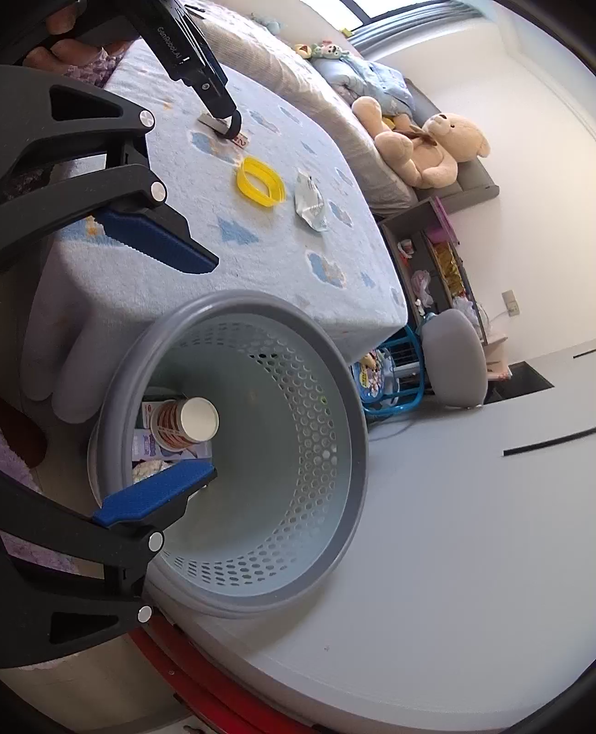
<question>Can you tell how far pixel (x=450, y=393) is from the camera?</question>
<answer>90.8 centimeters</answer>
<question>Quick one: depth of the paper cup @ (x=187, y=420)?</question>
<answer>30.3 centimeters</answer>
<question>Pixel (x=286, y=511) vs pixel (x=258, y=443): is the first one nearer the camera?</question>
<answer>Yes</answer>
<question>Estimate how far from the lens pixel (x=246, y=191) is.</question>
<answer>28.1 centimeters</answer>
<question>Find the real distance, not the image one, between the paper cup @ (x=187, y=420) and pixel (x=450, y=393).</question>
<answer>93.1 centimeters</answer>
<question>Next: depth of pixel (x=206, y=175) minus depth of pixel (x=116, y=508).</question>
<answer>18.2 centimeters</answer>
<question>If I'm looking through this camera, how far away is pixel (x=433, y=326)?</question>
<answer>93.8 centimeters</answer>
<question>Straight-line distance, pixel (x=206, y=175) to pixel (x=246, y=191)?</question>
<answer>5.4 centimeters</answer>
